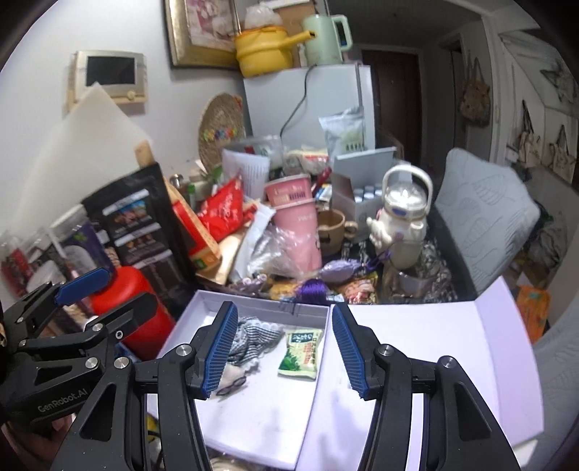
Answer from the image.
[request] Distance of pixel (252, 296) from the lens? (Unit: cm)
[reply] 33.5 cm, roughly.
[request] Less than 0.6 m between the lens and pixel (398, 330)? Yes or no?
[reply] yes
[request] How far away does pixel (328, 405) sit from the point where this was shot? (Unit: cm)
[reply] Pixel (328, 405) sits about 18.5 cm away.
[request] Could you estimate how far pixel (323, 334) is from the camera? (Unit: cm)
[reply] I'd estimate 31.6 cm.
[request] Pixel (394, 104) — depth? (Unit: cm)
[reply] Depth: 265.6 cm.
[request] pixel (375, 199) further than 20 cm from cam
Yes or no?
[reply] yes
